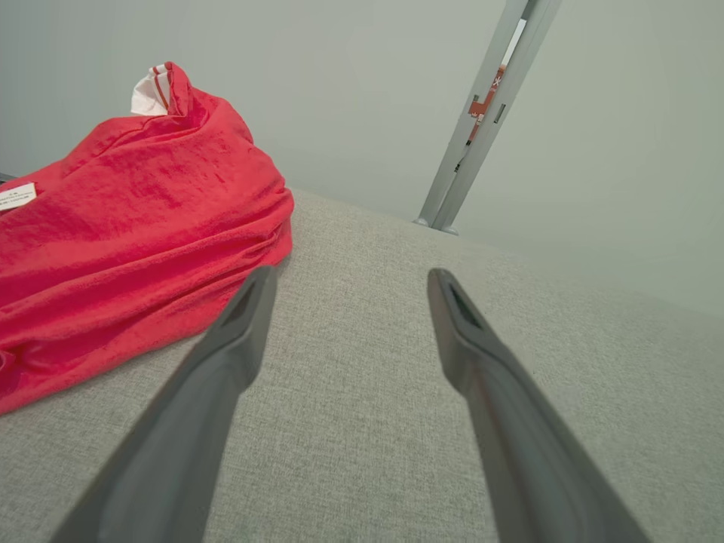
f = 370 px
**Question:** Taking depth into account, what's the distance between point (207, 270) and the grey post near (465, 169), in cm? Number only.
**Answer:** 61.7

**Question:** Which would the camera see as farther away: point (36, 22) or point (457, 366)?
**Answer:** point (36, 22)

**Question:** What is the depth value of the grey post near (465, 169), in cm? Number only.
**Answer:** 73.3

**Question:** Find the depth of point (669, 84). (in cm) Number only.
**Answer:** 62.7

**Question:** hey which is further back, point (87, 458) or point (544, 380)
**Answer:** point (544, 380)

**Question:** Point (207, 270) and point (159, 411): which one is nearer to the camera?
**Answer:** point (159, 411)

